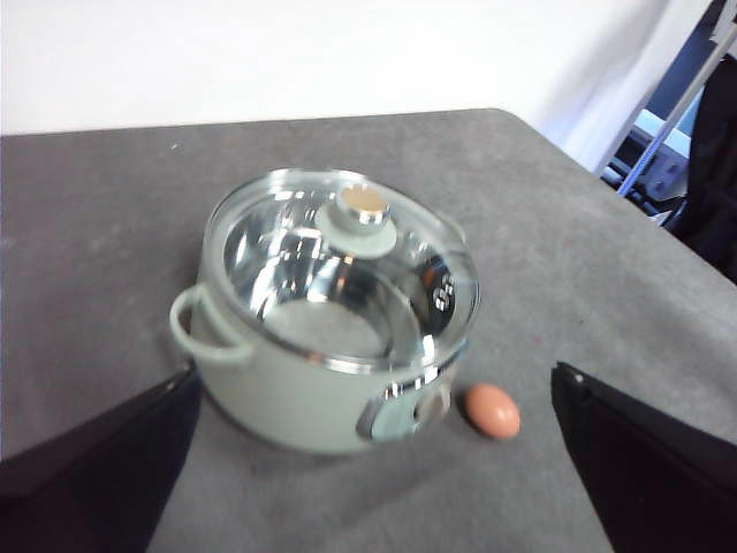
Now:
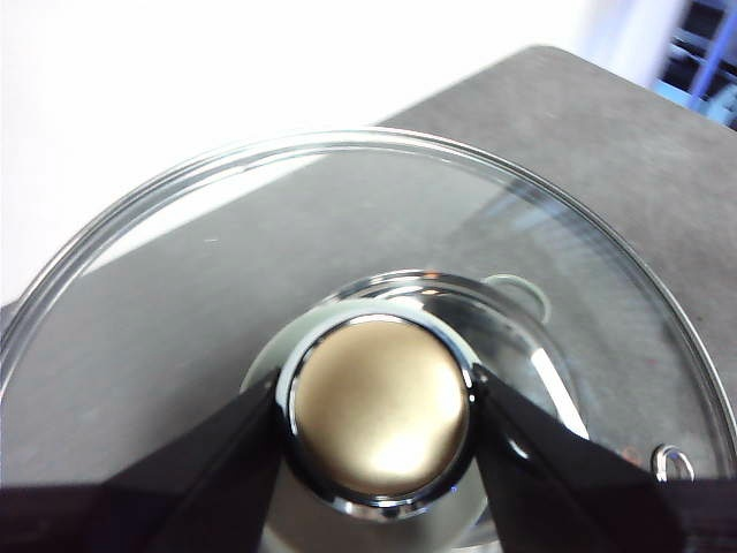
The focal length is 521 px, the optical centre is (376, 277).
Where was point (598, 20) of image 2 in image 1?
[552, 112]
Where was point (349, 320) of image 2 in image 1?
moved
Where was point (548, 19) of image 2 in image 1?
[514, 91]
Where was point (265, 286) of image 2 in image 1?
[215, 192]
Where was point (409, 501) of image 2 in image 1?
moved
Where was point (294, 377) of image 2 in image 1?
moved
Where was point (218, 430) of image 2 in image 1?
on the gripper
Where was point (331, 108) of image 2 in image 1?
[317, 81]
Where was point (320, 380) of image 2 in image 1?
moved
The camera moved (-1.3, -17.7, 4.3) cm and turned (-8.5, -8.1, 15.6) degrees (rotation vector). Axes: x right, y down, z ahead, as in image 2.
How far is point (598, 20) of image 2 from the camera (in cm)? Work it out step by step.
Same point in image 1: (552, 112)
Lens distortion: small
With the camera's turn undone = (552, 112) rotated by (8.5, 8.1, -15.6) degrees = (584, -48)
Parallax in y = -48 − 20 = -68 px
Pixels from centre = -48 − 277 = -325 px
Depth = (focal length × move down − pixels from centre × move ahead) / parallax = (521 × (-17.7) − (-325) × 4.3) / (-68) = (-9221.7 − (-1397.5)) / (-68) = -7824.2 / (-68) = 115.1 cm
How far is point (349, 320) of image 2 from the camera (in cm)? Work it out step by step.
Same point in image 1: it moved, so can't triangulate
Estimated depth ≈ 11.6 cm
